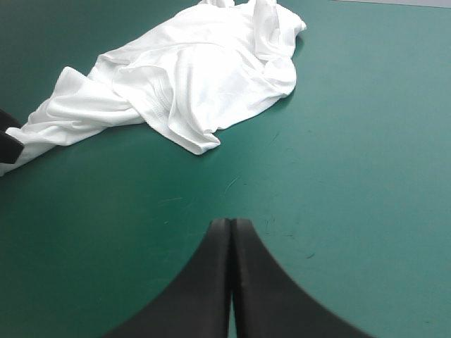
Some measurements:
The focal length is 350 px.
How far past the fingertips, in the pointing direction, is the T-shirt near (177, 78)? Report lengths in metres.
0.330 m

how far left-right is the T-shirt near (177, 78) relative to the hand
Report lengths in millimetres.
Left by 61 mm

